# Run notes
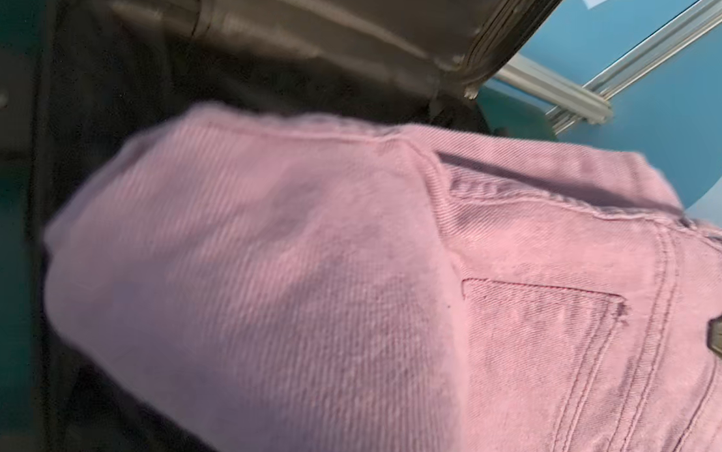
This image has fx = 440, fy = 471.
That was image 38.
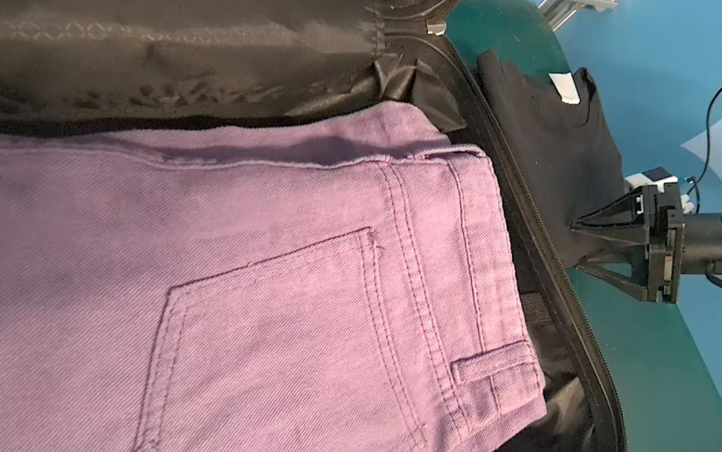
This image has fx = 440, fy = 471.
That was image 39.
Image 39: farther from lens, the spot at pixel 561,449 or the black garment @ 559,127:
The black garment @ 559,127.
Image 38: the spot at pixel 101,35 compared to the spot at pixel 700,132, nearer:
The spot at pixel 101,35.
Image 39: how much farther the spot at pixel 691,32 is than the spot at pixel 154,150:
275 mm.
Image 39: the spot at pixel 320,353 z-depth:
241 mm.
